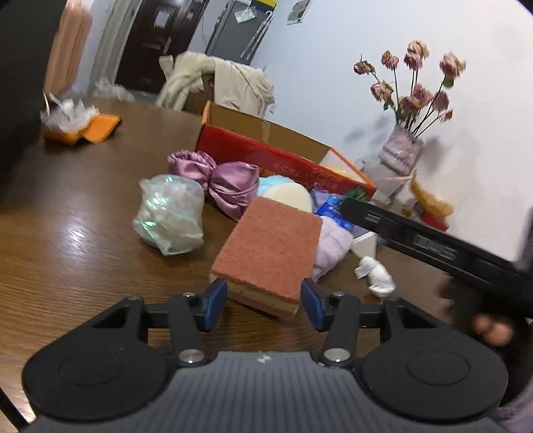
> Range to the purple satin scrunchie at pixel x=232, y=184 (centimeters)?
I'd say 27.0 cm.
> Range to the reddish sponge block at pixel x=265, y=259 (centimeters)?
I'd say 18.5 cm.
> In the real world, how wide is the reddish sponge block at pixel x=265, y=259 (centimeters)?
I'd put it at 6.8 cm.
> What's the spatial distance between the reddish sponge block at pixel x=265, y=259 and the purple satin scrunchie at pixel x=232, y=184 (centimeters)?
Roughly 11.6 cm.
